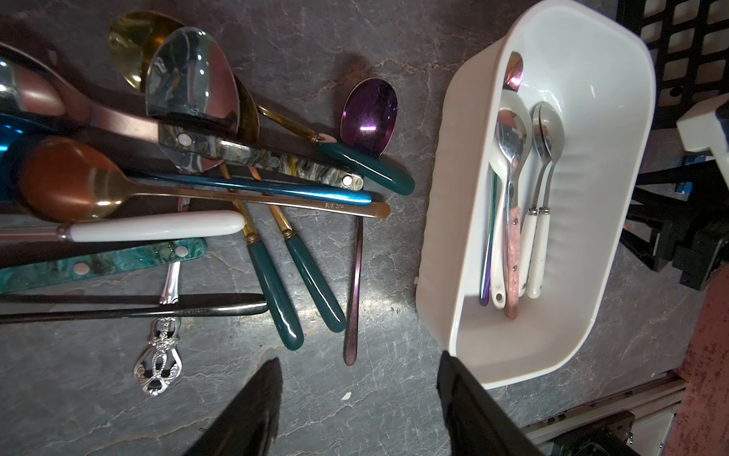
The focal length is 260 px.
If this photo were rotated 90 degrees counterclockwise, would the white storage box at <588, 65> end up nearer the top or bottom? top
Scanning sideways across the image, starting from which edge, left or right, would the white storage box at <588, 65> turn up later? left
